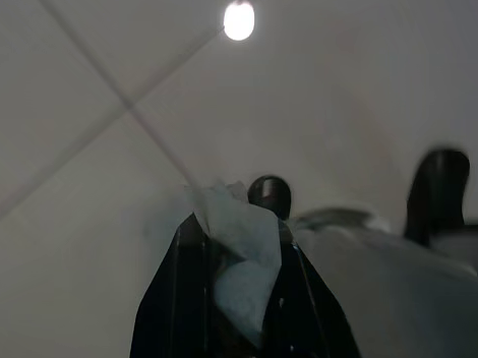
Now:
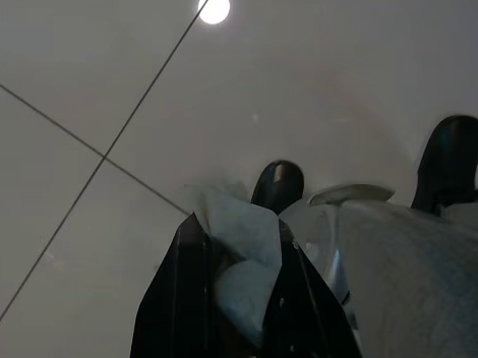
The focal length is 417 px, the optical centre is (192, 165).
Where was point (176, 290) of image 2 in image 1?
on the gripper
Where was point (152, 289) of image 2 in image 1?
on the gripper
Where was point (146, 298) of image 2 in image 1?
on the gripper
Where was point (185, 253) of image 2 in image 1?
on the gripper
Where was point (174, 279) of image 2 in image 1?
on the gripper
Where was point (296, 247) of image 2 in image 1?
on the gripper
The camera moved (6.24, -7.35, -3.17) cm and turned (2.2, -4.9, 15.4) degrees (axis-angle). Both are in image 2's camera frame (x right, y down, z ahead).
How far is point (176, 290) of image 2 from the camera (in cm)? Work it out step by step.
In image 1: it moves with the camera, so can't triangulate
Estimated depth ~ 7.3 cm
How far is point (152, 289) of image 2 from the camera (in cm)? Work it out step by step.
In image 1: it moves with the camera, so can't triangulate
Estimated depth ~ 7.6 cm
